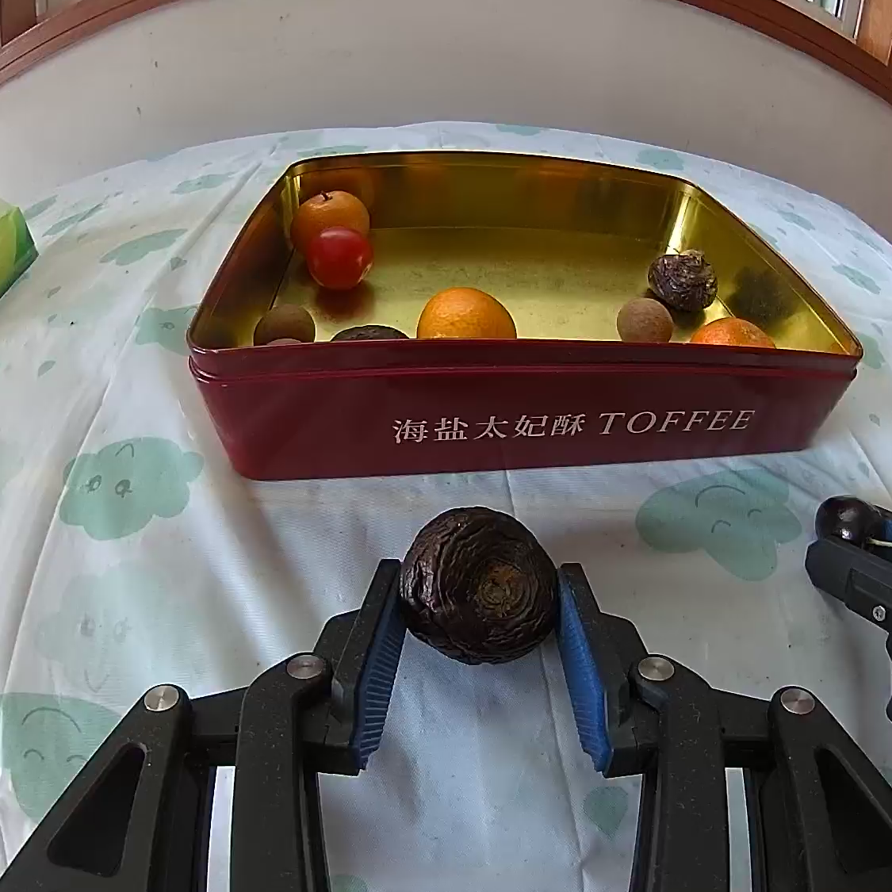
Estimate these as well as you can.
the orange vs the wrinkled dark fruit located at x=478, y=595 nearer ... the wrinkled dark fruit
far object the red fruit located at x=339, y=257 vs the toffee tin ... the red fruit
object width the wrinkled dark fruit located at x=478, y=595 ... 1.4 inches
